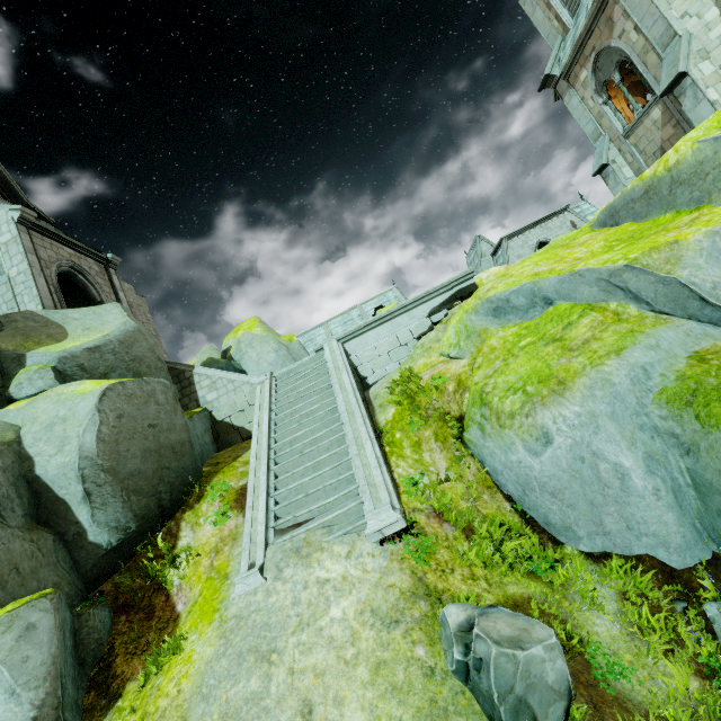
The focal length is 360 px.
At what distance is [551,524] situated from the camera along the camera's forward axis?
6.07m

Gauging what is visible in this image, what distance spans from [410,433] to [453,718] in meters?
5.03

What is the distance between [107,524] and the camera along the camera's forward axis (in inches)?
275

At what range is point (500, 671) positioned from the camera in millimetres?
3607

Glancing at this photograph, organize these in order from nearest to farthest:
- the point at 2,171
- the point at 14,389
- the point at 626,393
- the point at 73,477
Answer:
1. the point at 626,393
2. the point at 73,477
3. the point at 14,389
4. the point at 2,171

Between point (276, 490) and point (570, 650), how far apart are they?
5.88m

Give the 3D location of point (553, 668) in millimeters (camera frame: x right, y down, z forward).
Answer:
(1944, 3100, 3627)

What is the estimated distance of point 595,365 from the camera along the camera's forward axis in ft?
19.4

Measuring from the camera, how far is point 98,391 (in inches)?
297

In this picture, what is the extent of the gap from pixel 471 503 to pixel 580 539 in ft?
5.81

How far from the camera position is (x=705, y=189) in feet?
22.9

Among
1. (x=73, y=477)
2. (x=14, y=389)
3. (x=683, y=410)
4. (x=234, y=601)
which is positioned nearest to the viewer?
(x=683, y=410)

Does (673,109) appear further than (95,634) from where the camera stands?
Yes

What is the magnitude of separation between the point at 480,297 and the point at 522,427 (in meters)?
4.54

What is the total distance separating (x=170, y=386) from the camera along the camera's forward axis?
9.17m

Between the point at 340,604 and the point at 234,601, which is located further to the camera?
the point at 234,601

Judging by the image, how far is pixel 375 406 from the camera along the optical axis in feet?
33.2

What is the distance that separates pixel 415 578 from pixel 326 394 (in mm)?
5665

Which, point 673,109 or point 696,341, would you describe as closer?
point 696,341

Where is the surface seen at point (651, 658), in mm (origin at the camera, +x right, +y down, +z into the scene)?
(3534, 3616, 4375)

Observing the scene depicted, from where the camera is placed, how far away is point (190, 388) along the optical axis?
40.5 ft

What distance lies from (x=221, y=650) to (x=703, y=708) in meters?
5.75

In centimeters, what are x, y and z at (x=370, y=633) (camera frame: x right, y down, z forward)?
(13, 371, 489)
